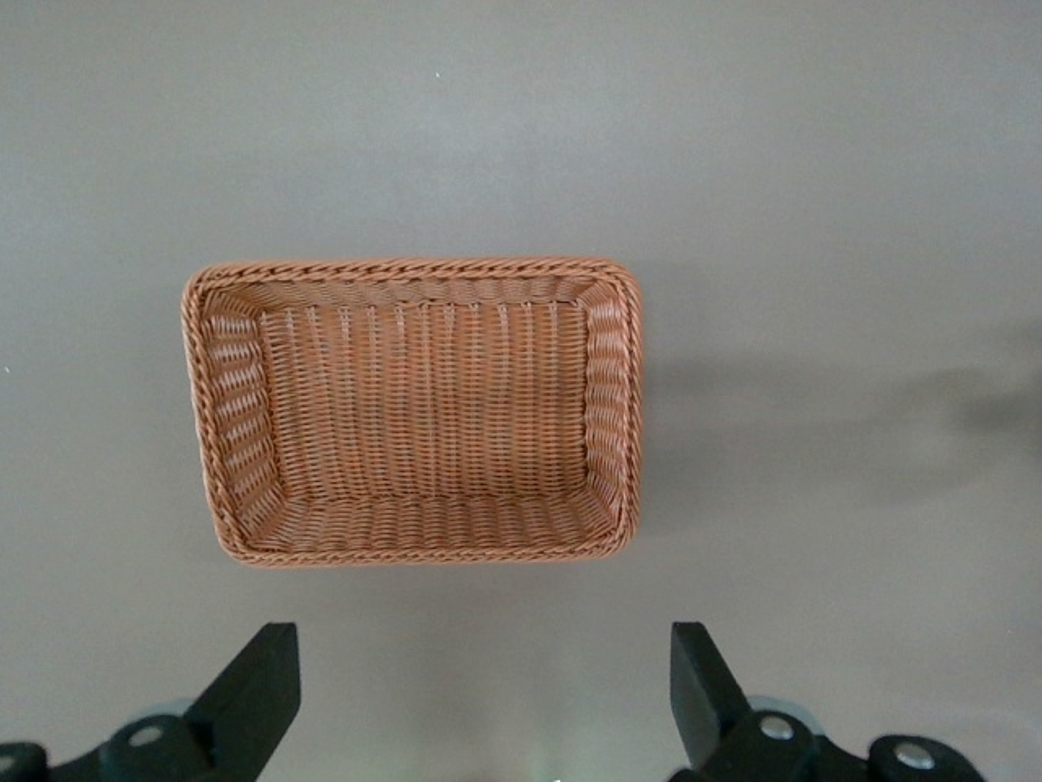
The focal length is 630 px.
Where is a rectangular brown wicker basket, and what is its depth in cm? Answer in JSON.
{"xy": [415, 409], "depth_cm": 54.6}
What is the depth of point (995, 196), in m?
0.530
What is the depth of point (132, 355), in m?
0.535
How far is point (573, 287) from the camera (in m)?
0.504
